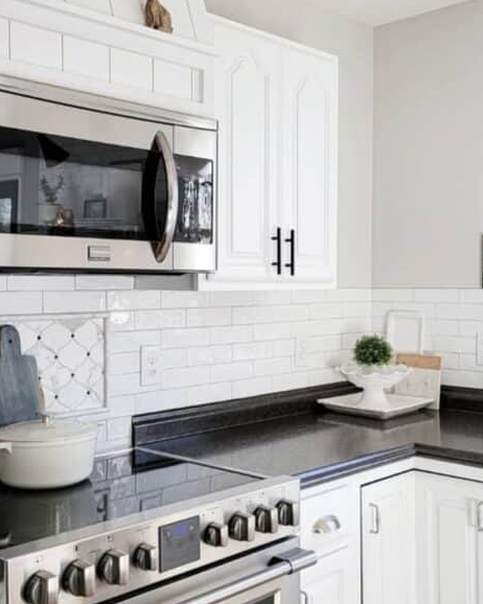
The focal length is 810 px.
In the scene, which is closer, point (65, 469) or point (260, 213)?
point (65, 469)

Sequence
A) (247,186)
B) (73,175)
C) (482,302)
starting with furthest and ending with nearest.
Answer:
(482,302), (247,186), (73,175)

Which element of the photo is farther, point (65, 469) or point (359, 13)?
point (359, 13)

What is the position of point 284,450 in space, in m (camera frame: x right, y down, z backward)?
(0.14, 0.47, -2.53)

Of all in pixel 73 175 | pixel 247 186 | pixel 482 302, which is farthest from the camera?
pixel 482 302

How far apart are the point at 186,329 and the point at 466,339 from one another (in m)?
1.20

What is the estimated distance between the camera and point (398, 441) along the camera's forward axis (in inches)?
104

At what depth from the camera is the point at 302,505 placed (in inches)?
88.8

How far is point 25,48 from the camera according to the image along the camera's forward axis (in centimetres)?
188

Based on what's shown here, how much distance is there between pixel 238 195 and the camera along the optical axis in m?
2.55

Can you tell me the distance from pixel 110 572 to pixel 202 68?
1363mm

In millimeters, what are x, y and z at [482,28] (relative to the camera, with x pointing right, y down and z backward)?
(954, -1081, -3211)

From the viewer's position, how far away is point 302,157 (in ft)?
9.09

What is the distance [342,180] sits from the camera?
3462 mm

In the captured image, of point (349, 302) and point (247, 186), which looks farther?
point (349, 302)

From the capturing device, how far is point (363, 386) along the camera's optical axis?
318 cm

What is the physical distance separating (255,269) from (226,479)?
0.73 metres

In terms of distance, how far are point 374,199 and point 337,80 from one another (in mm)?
808

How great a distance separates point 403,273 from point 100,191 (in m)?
1.82

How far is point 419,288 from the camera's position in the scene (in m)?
3.44

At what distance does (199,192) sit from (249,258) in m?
0.38

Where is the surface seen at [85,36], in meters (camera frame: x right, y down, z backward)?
(-0.38, -0.65, -1.99)

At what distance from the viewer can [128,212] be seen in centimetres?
208
